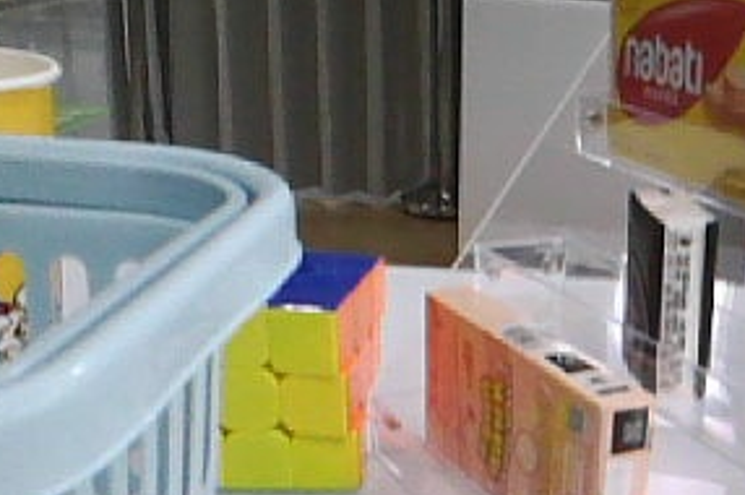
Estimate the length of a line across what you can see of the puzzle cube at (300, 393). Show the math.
Physical size ~ 11.3 cm
Edge pixels: (293, 491), (312, 252)
Size in the image = sqrt((312 - 293)**2 + (491 - 252)**2) = 240 px
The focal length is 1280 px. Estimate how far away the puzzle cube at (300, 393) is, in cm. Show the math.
Depth = focal length * physical size / size in the image = 1280 * 11.3 / 240 = 60.3 cm
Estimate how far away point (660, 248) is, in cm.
49.0
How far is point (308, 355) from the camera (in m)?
0.55
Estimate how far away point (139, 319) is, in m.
0.24
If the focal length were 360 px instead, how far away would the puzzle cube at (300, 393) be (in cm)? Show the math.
Depth = focal length * physical size / size in the image = 360 * 11.3 / 240 = 17.0 cm
